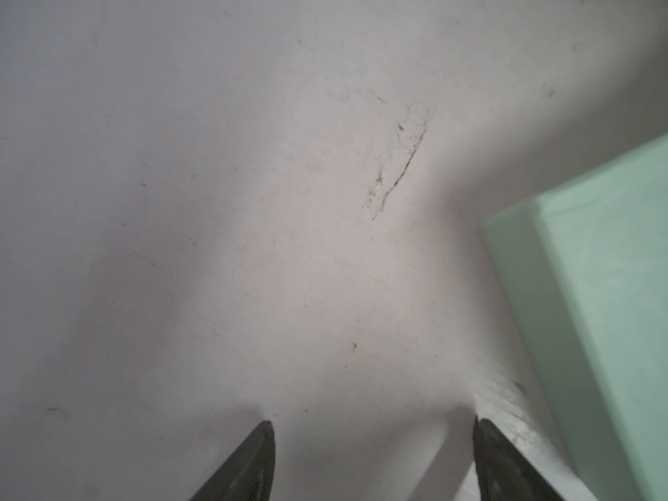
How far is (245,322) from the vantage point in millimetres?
103

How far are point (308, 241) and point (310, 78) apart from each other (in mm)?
54

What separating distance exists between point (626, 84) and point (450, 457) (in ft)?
0.41

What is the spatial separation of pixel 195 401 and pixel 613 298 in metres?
0.13

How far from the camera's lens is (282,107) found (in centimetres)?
10.4

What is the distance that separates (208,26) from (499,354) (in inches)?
5.95

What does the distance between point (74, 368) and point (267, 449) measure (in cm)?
8.4

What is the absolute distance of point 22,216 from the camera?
0.386 feet

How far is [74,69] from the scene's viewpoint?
116 millimetres

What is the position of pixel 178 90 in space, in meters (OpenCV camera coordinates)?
(-0.058, -0.056, 0.110)

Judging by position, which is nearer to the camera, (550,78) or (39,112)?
(550,78)

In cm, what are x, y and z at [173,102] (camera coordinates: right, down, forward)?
(-6.0, -5.2, 11.1)

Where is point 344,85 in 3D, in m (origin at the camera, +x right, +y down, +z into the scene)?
(0.004, -0.054, 0.100)

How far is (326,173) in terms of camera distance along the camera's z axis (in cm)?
10.0

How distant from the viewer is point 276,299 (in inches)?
4.00

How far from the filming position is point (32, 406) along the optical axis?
0.373ft

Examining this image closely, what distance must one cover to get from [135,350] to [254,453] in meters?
0.06

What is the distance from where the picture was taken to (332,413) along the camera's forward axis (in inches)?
3.85

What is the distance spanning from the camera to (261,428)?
0.09m

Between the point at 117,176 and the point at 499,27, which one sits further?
the point at 117,176

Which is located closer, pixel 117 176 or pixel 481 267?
pixel 481 267
